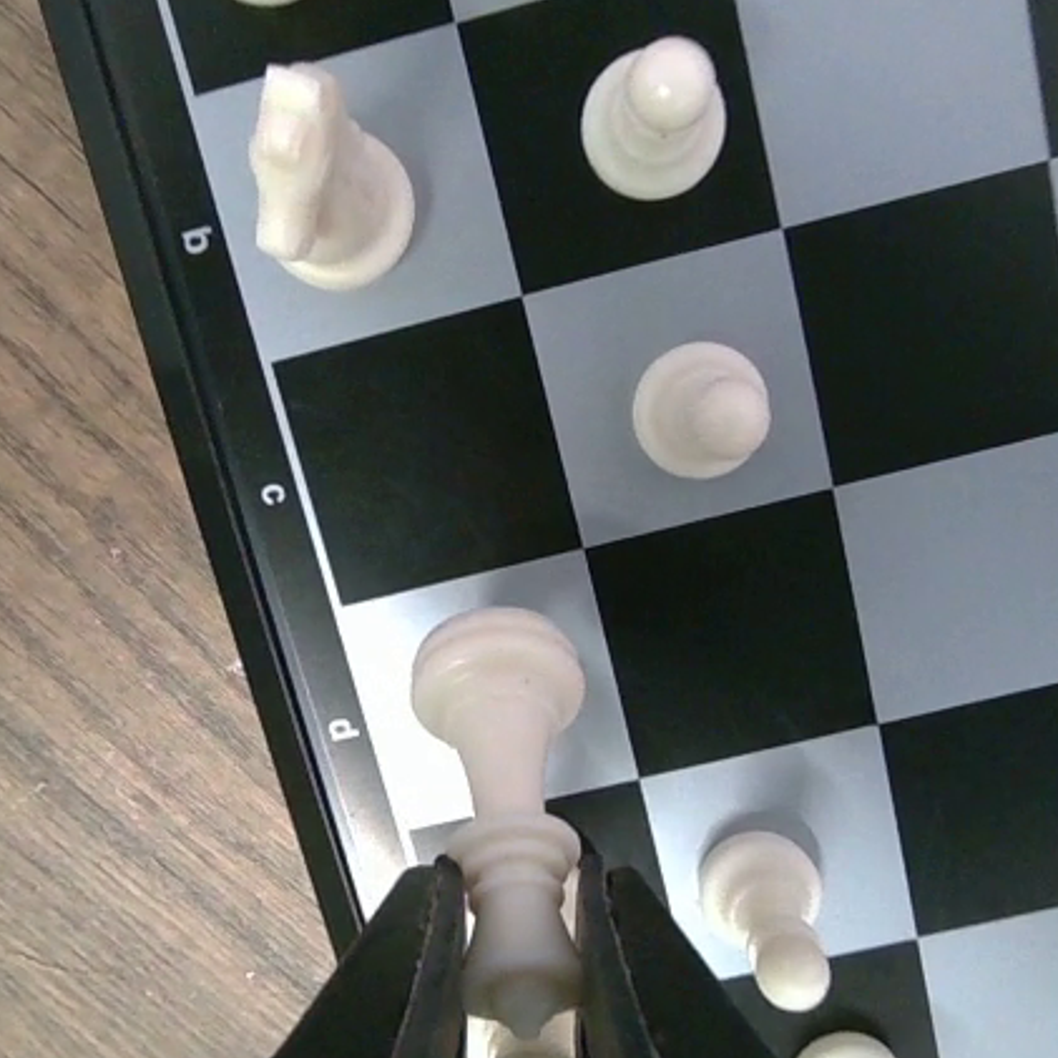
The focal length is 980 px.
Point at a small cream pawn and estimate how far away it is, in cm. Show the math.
Pixel: (699, 410)
Edge pixels: (652, 459), (748, 363)
Size in pixels = √((748 − 652)² + (459 − 363)²) = 136 px
Real size ≈ 1.5 cm
Depth = focal length × real size ÷ size in pixels = 980 × 1.5 ÷ 136 = 10.8 cm
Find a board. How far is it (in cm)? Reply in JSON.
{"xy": [973, 642], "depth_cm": 12.4}
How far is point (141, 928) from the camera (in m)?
0.154
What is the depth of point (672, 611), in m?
0.124
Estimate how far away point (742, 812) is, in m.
0.129
